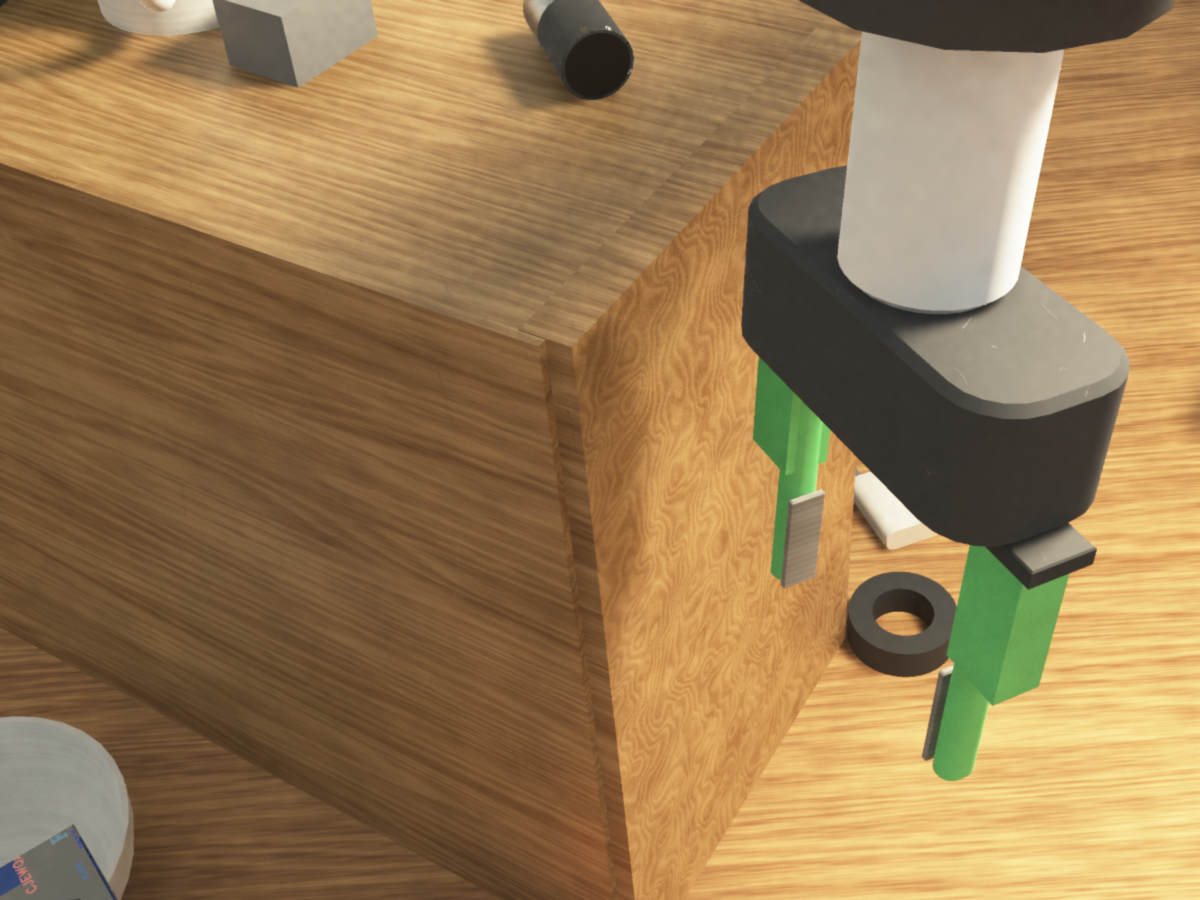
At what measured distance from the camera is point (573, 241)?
44.3cm

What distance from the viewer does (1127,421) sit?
2.888 feet

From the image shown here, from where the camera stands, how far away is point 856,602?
769 millimetres

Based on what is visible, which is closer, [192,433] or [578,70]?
[578,70]

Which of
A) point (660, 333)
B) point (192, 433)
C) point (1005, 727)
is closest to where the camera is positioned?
point (660, 333)

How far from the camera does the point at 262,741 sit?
717mm

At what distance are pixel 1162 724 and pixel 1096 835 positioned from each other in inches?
3.02

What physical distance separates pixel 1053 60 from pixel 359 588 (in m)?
0.342

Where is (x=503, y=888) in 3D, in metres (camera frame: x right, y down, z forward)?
(-0.044, 0.202, 0.670)

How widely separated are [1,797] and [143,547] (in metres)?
0.172

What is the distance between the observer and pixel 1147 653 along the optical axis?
754mm

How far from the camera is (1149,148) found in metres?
1.091

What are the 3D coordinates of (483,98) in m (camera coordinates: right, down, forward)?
(-0.041, -0.123, 0.510)

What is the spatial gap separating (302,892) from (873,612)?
0.323m

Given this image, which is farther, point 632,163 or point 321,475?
point 321,475

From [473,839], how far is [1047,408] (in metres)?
0.412

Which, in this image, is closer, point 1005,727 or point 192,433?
point 192,433

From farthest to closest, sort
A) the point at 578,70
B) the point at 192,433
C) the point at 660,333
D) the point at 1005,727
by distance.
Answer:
the point at 1005,727
the point at 192,433
the point at 578,70
the point at 660,333

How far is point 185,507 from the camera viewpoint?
59.6cm

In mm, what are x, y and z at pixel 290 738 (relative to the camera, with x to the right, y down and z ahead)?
(-148, 138, 695)

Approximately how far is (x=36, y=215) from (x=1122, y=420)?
63.7 centimetres

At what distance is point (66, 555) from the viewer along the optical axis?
2.302 ft

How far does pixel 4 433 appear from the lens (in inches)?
25.54
